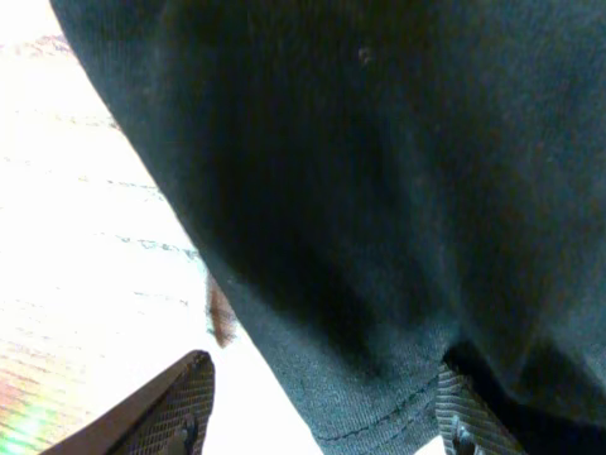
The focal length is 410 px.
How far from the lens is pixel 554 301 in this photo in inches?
2.99

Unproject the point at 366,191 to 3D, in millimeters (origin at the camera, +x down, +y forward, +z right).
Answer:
(-7, 74, 12)

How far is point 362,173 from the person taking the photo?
0.07 meters

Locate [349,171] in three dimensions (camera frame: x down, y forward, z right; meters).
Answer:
(-0.010, 0.072, 0.008)

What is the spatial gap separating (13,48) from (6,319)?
0.07 meters

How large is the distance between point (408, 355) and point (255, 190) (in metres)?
0.05

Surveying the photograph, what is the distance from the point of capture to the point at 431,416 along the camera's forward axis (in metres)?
0.10

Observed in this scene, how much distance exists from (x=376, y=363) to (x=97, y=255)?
0.214 feet

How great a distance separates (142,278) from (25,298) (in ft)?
0.10

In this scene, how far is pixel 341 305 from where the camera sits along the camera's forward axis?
0.08 m

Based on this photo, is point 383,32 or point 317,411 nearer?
point 383,32

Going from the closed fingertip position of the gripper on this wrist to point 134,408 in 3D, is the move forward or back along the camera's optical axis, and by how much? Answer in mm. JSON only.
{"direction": "back", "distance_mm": 28}

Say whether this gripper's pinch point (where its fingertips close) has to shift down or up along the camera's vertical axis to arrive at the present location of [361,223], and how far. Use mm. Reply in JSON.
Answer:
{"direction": "up", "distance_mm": 35}

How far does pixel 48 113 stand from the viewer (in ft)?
0.26

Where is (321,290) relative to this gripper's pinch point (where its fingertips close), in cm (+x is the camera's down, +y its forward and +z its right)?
(-2.1, -1.3, -0.2)

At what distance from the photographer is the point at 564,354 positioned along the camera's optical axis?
3.19 inches

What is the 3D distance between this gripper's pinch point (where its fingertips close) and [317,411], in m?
0.009

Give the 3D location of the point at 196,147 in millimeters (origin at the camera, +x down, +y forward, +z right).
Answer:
(-14, 74, -19)

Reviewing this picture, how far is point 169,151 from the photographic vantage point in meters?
0.07

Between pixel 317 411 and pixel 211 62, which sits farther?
pixel 317 411

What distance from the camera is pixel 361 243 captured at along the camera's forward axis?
0.255 feet

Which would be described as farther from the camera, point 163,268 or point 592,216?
point 163,268

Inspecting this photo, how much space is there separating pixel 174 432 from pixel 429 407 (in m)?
0.06

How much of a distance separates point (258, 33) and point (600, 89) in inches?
2.12

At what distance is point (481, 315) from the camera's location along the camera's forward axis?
7.9 centimetres
